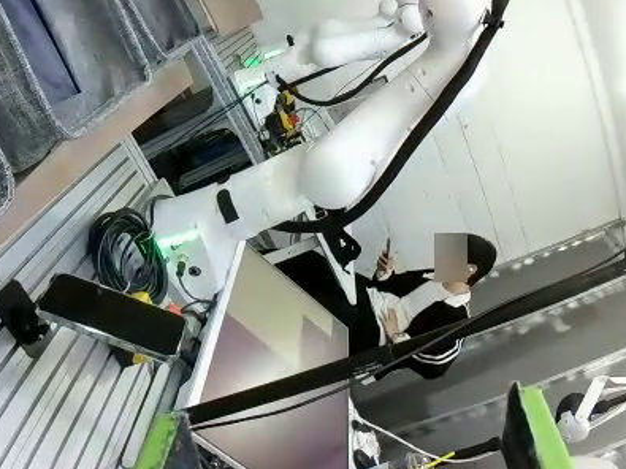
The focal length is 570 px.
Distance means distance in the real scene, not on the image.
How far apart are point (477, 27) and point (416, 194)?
9.865 feet

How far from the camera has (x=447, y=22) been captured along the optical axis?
2.708ft

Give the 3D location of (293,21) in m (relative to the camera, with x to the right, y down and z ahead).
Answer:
(-0.093, -1.283, 3.303)

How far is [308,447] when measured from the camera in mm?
971

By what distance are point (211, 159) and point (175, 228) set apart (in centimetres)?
159.9

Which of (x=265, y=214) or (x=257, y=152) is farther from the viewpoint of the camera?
(x=257, y=152)

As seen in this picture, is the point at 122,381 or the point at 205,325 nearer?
the point at 122,381

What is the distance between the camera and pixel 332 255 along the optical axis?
2116 mm

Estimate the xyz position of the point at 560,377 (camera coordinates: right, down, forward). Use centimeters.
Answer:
(140.3, 77.9, 296.0)

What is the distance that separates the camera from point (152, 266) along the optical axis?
35.70 inches

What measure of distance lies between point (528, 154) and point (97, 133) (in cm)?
339.2

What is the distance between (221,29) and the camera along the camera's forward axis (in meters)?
1.89

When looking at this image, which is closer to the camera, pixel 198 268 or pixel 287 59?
pixel 198 268

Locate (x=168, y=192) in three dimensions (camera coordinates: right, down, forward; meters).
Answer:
(-0.281, -0.084, 1.098)

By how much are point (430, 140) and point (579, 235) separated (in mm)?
1266

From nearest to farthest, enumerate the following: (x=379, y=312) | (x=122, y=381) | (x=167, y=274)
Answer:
(x=122, y=381), (x=167, y=274), (x=379, y=312)

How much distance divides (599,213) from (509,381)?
4.625 feet

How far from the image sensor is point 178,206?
97.0 cm

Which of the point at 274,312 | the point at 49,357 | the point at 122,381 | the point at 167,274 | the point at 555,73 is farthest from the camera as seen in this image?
the point at 555,73

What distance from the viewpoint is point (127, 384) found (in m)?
0.76

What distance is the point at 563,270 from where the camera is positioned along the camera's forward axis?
11.768ft

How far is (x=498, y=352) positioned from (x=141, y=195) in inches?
111.91

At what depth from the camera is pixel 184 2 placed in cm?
93.6
